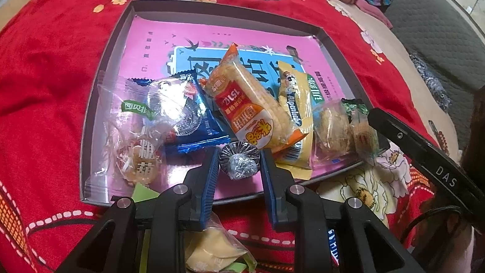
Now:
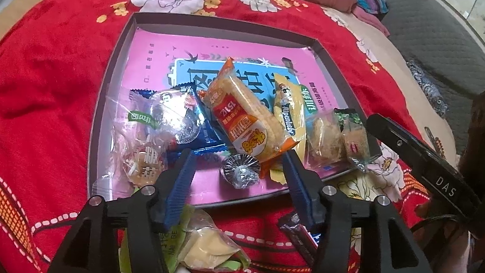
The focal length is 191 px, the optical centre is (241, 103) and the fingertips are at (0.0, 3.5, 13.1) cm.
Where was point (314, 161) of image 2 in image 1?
[322, 154]
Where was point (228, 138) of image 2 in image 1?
[231, 129]
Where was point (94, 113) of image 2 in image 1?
[87, 105]
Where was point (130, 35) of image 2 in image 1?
[127, 23]
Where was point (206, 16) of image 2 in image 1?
[207, 3]
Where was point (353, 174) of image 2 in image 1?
[360, 168]
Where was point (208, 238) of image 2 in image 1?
[213, 239]
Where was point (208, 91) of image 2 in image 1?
[209, 79]
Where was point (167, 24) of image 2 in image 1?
[167, 12]
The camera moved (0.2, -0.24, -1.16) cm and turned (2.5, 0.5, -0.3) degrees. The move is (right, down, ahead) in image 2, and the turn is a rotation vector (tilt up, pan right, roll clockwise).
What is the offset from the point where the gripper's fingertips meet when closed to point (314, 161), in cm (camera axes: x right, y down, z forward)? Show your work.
Same point in image 1: (322, 154)
Lens distortion: small
Corrected for the turn = (322, 154) rotated by (-2.5, -0.5, 0.3) degrees = (321, 163)
Disparity in x = 321 - 314 = 7 px, too small to triangulate
Depth by eye ≈ 17.6 cm
Right of the camera ≈ 7.3 cm
Down from the camera ≈ 5.8 cm
From the fingertips = (right, down, depth) - fingertips = (7.3, 5.8, 17.6) - (0.0, 3.5, 13.1) = (7.3, 2.3, 4.5) cm
Between the fingers? no
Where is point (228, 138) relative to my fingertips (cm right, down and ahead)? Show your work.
Same point in image 1: (231, 129)
Lens distortion: small
Corrected for the turn = (231, 129) rotated by (-2.5, -0.5, 0.3) degrees = (229, 138)
Disparity in x = 229 - 228 = 1 px, too small to triangulate
Depth by eye ≈ 16.6 cm
Right of the camera = (x - centre x) · depth / focal length = (228 - 241) · 16.6 / 191 = -1.1 cm
Down from the camera = (y - centre y) · depth / focal length = (138 - 103) · 16.6 / 191 = 3.0 cm
From the fingertips = (right, down, depth) - fingertips = (-1.1, 3.0, 16.6) - (0.0, 3.5, 13.1) = (-1.1, -0.5, 3.5) cm
Between the fingers? no
